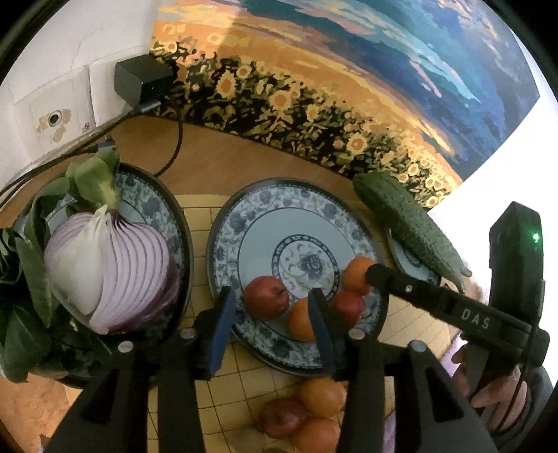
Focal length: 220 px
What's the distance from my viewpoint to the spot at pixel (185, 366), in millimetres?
About 61 millimetres.
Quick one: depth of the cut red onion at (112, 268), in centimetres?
About 8.4 centimetres.
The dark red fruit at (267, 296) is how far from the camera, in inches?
About 5.1 inches.
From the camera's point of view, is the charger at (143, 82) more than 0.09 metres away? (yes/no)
Yes.
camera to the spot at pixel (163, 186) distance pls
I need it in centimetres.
About 15.0 centimetres.
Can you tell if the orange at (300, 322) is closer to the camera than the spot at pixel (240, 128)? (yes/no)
Yes.
